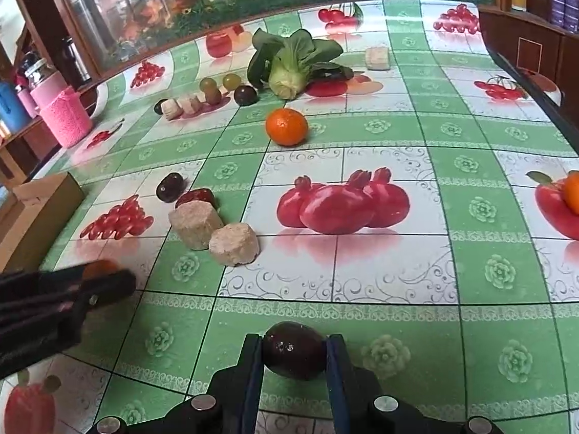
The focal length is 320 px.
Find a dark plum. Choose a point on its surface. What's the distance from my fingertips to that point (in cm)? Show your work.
Where the fingertips would meet: at (292, 348), depth ≈ 12.9 cm
Dark plum: at (294, 349), depth ≈ 11.0 cm
Forward = object depth − fingertip depth = 11.0 − 12.9 = -1.9 cm
Right of the fingertips ≈ 0.0 cm
Down from the fingertips ≈ -0.5 cm
Distance = √(forward² + right² + down²) = √((-1.9)² + 0.0² + (-0.5)²) = 2.0 cm
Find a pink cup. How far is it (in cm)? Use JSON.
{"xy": [63, 117], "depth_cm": 41.3}
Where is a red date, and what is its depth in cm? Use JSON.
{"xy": [197, 195], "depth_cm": 21.4}
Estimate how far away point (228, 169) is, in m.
0.255
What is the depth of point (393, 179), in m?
0.206
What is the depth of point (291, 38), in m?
0.307
